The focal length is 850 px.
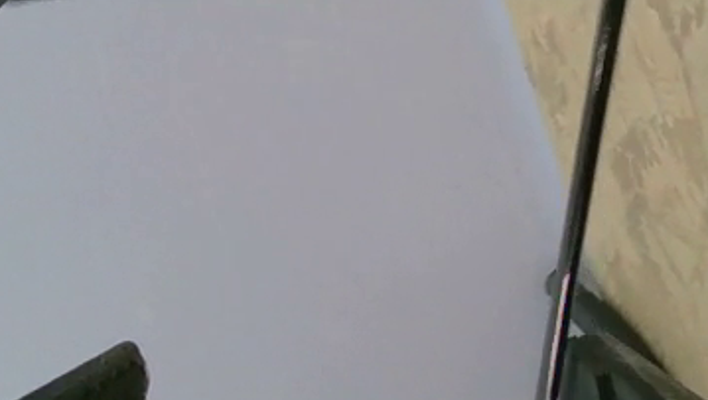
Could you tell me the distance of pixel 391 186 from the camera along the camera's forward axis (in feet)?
1.986

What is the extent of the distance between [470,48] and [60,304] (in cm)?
33.8

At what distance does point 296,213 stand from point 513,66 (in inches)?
7.75

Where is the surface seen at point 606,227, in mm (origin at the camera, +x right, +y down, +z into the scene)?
(167, 18, 548)

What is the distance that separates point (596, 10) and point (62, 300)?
15.03 inches

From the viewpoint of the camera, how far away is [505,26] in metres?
0.635

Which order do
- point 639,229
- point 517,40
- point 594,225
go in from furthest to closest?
point 517,40, point 594,225, point 639,229

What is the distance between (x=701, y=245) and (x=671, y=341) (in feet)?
0.272

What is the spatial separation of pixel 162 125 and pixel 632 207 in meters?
0.315

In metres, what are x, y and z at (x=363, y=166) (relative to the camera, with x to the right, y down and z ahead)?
(0.008, -0.023, 0.605)

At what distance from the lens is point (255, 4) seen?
61.2cm

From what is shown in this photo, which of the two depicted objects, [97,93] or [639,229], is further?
[97,93]

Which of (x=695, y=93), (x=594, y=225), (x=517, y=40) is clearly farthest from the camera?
(x=517, y=40)

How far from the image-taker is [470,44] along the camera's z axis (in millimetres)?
629

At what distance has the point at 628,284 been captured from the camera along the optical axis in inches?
21.30

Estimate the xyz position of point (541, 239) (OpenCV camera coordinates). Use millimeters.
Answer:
(138, 29, 614)

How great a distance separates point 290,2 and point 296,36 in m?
0.025

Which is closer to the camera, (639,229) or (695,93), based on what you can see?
(695,93)

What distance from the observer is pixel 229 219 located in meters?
0.586

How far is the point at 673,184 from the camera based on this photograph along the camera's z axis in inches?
18.05

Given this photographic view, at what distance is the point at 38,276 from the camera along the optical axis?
1.848 feet

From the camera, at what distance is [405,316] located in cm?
59.3
